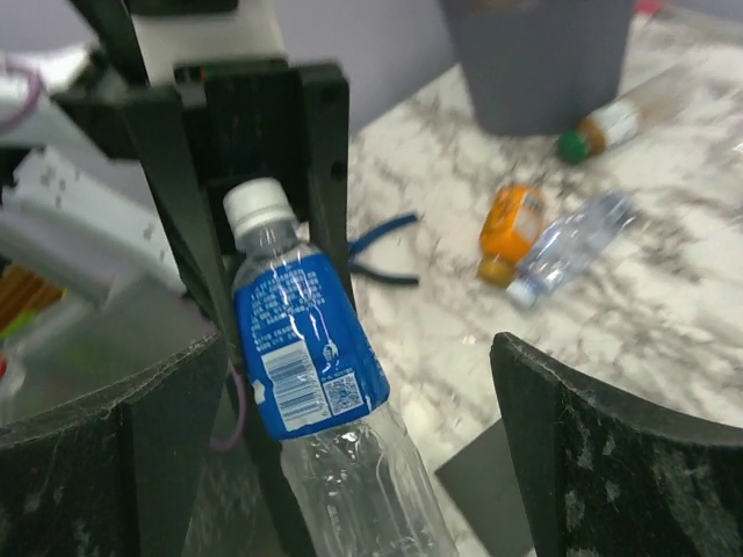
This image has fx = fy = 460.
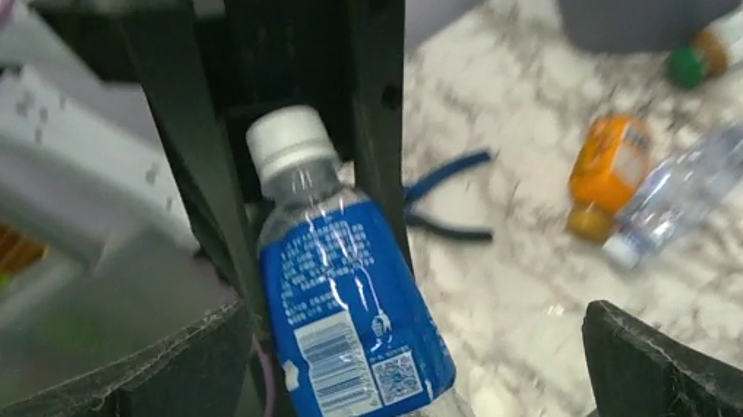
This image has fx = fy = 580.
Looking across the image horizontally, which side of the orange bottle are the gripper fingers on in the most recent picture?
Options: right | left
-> left
